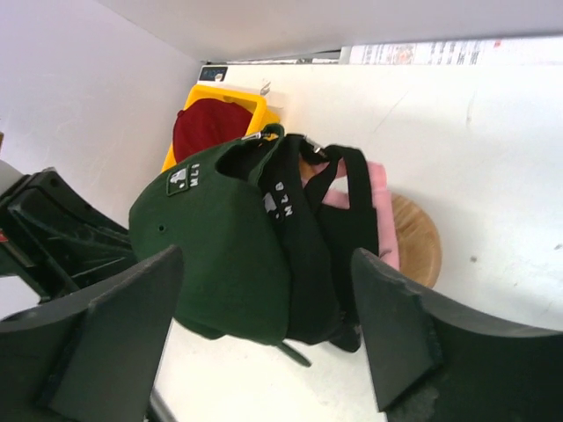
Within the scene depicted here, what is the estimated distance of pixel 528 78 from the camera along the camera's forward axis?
1.196 feet

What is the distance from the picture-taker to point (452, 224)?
15.28 inches

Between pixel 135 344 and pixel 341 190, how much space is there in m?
0.188

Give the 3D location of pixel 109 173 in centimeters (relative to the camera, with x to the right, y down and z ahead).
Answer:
(-40.6, -10.0, 80.7)

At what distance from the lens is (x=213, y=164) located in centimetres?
25.0

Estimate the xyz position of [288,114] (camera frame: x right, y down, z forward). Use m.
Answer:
(0.011, -0.177, 0.601)

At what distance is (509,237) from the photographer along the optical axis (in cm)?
34.9

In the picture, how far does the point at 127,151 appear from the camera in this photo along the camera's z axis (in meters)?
0.819

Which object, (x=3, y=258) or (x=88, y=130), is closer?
(x=3, y=258)

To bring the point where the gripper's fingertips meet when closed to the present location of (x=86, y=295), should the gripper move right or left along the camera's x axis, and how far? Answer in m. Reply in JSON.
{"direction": "left", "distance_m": 0.045}

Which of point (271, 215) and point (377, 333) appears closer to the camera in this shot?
point (377, 333)

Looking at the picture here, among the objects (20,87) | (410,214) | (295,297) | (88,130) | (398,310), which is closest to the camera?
(398,310)

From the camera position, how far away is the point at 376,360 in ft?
0.361

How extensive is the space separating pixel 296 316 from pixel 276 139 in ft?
0.426

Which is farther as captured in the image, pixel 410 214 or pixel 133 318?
pixel 410 214

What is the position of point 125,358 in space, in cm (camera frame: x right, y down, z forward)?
(-4.3, 3.9, 9.3)

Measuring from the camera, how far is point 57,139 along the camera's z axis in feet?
2.353

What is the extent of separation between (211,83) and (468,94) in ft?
1.869

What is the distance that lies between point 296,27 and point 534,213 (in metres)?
0.435

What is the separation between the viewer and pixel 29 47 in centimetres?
64.4

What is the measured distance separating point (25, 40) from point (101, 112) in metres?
0.174

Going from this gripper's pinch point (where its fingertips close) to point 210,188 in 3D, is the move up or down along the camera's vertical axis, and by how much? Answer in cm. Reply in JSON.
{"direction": "up", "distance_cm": 3.6}

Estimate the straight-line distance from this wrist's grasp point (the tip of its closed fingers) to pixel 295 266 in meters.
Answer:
0.085

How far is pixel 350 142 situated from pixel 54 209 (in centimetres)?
37.8

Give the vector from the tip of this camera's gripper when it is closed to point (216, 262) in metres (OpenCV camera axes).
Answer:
(-0.037, 0.014, 0.080)

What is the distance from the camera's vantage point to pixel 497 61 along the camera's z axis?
0.396m

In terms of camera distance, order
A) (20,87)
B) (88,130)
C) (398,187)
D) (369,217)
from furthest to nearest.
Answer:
(88,130)
(20,87)
(398,187)
(369,217)
